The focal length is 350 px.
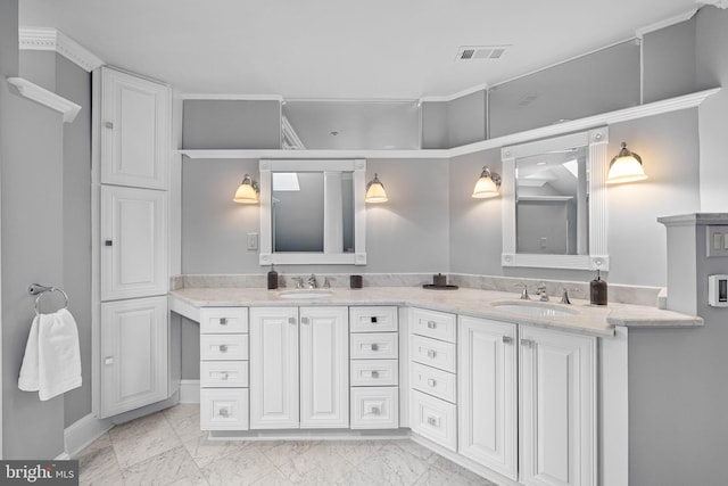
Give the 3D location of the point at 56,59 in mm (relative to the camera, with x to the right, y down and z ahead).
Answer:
(-1848, -1100, 2115)

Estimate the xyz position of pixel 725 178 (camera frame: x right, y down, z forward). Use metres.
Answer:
(1.80, -0.32, 1.76)

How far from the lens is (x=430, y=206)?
2.97 meters

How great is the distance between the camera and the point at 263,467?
6.77ft

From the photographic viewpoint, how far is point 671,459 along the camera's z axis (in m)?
1.49

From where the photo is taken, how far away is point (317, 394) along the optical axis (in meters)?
2.29

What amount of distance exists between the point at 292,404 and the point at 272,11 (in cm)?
232

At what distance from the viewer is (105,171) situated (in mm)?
2383

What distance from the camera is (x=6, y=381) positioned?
1516 millimetres

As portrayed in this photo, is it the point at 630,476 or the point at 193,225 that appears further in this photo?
the point at 193,225

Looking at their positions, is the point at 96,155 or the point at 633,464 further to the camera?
the point at 96,155

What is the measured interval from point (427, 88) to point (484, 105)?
46cm

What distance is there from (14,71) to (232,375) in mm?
1900

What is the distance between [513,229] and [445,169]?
30.1 inches

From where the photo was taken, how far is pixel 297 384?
2.29 m

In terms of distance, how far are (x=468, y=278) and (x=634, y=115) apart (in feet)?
4.91

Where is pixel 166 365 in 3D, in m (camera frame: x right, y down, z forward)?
(-1.52, 0.94, 2.71)

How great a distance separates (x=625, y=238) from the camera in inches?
83.2

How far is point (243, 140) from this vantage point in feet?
9.66

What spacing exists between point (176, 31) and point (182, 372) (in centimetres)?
249

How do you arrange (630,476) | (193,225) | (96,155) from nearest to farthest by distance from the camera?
1. (630,476)
2. (96,155)
3. (193,225)

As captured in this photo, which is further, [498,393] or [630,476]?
[498,393]

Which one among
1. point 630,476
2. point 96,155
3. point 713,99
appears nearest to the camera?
point 630,476
